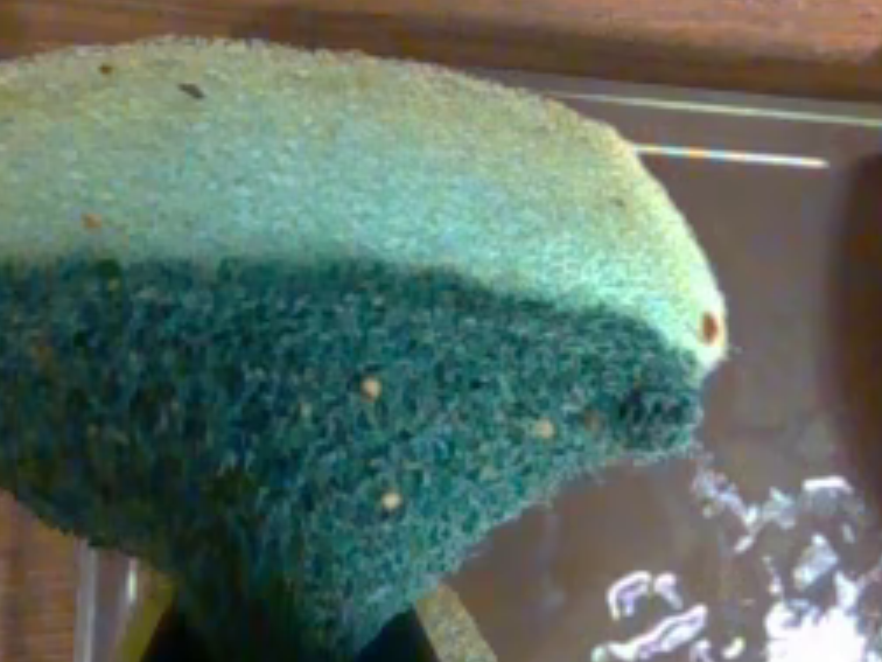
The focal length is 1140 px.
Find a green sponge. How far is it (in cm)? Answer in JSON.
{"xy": [299, 264], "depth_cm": 7.0}
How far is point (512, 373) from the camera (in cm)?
7.2
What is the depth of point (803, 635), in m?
0.311
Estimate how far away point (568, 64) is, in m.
0.284
